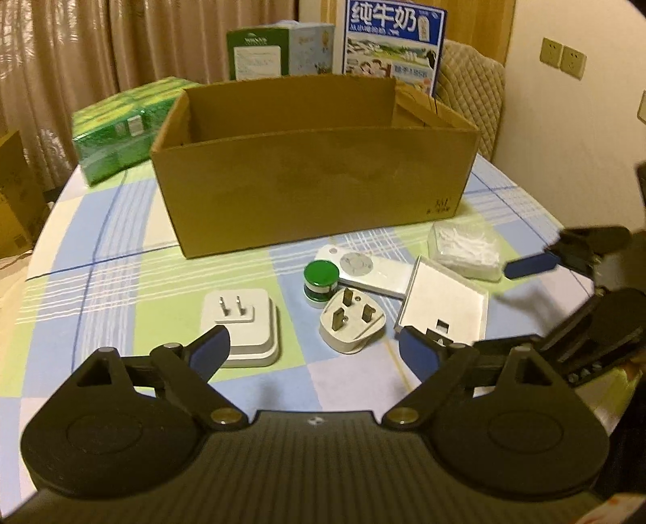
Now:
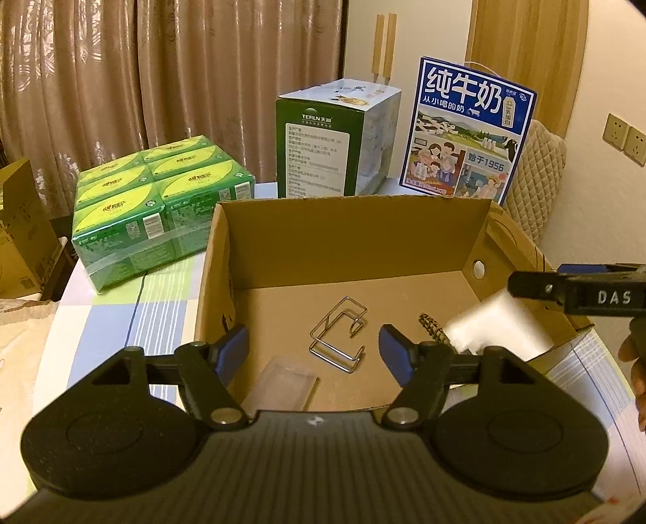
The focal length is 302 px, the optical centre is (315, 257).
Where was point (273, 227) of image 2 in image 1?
[222, 103]
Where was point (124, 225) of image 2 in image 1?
[113, 125]
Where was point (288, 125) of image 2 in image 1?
[235, 49]
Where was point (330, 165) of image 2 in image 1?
[269, 72]
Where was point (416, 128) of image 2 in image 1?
[347, 51]
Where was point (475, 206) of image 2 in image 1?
[384, 83]
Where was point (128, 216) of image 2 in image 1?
[116, 120]
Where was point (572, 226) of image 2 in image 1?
[520, 142]
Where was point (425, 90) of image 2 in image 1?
[351, 20]
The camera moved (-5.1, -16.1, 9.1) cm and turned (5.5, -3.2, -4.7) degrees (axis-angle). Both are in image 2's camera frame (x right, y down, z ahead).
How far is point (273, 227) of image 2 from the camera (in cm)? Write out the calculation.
In image 1: (222, 103)
Lens distortion: too large to triangulate
Depth by eye ≈ 31.3 cm
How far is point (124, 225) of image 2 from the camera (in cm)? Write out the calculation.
In image 1: (113, 125)
Lens distortion: too large to triangulate
Depth by eye ≈ 31.6 cm
